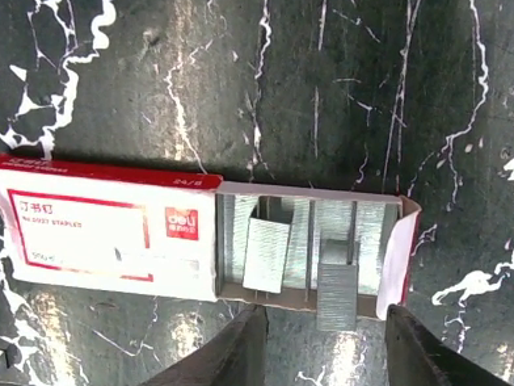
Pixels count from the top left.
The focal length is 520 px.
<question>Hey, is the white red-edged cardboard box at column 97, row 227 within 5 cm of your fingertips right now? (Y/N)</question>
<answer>N</answer>
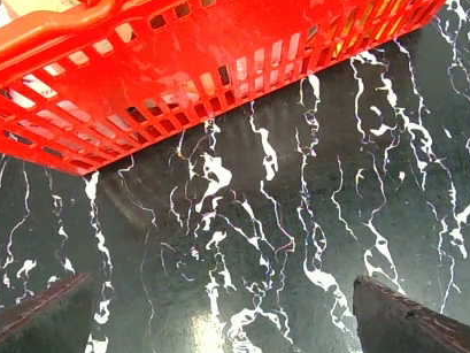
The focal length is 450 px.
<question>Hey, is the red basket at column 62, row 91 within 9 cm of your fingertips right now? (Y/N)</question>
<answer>N</answer>
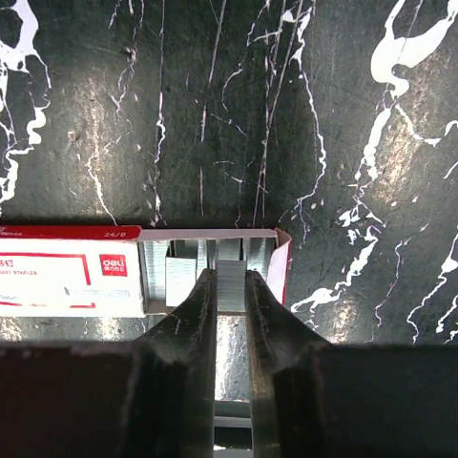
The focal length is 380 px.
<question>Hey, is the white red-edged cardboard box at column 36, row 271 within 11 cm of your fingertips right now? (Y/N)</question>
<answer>Y</answer>
